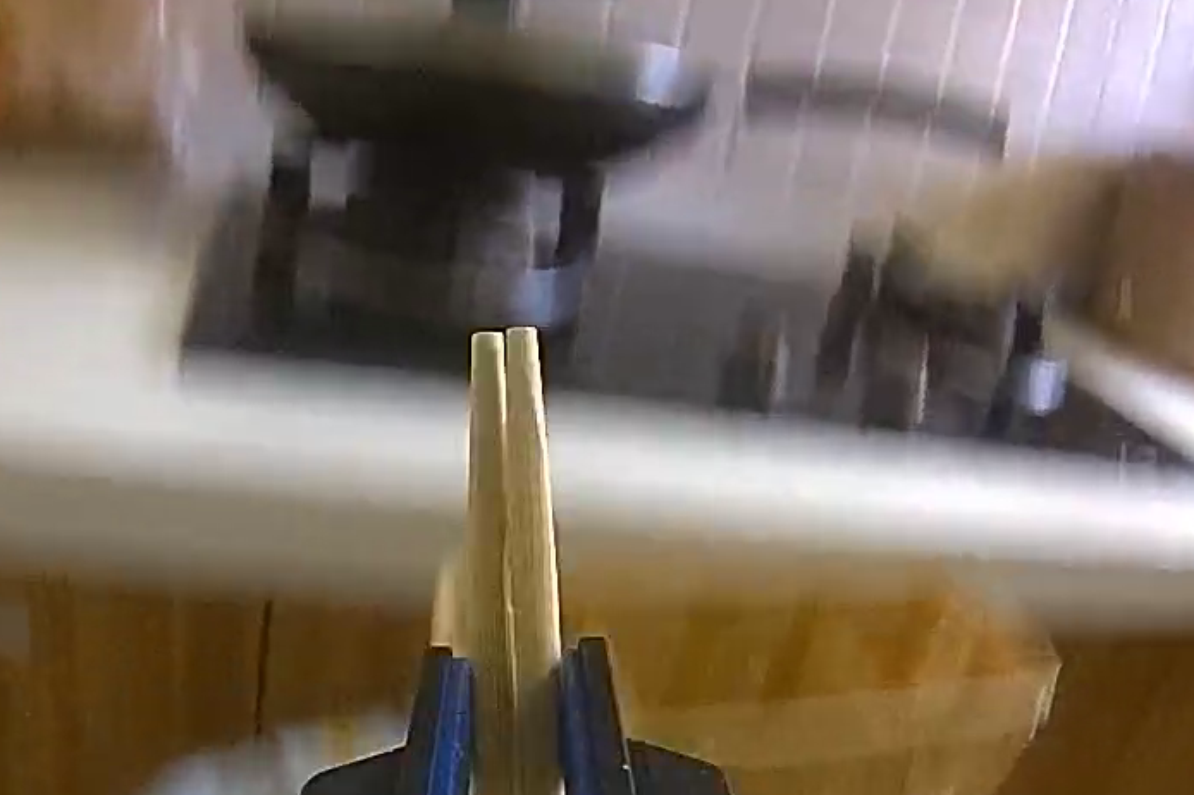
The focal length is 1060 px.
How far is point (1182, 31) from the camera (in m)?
1.04
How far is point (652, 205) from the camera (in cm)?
101.8
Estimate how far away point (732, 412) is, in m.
0.56
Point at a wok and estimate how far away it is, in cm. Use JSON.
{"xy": [449, 90], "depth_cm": 55.1}
